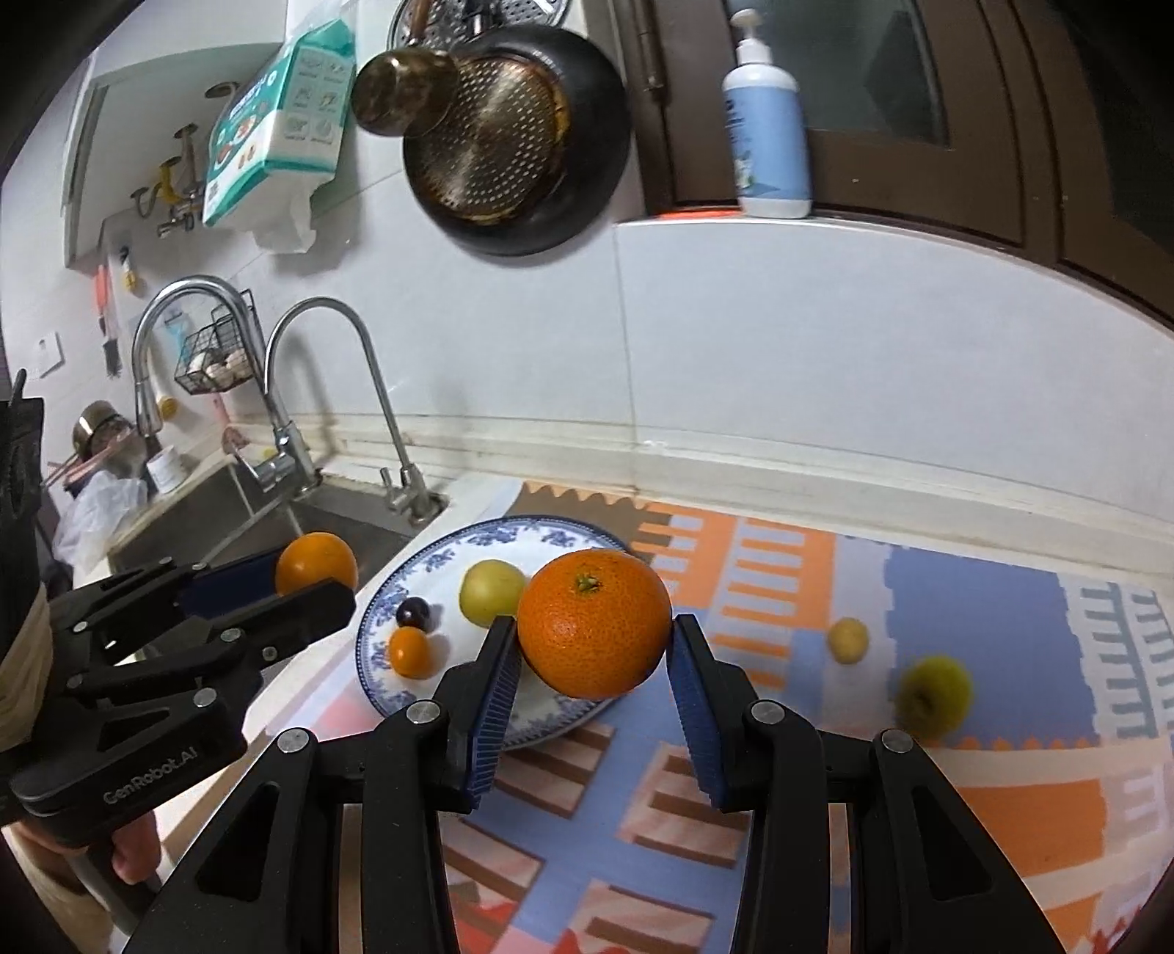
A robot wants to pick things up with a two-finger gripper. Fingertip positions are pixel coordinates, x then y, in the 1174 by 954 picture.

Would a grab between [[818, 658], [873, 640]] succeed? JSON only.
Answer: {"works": true}

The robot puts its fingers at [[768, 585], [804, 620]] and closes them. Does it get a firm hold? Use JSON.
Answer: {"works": false, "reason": "misses"}

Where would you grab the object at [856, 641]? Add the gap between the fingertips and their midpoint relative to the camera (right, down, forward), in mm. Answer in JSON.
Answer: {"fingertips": [[812, 633], [878, 660]], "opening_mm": 50, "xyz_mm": [159, 90, 245]}

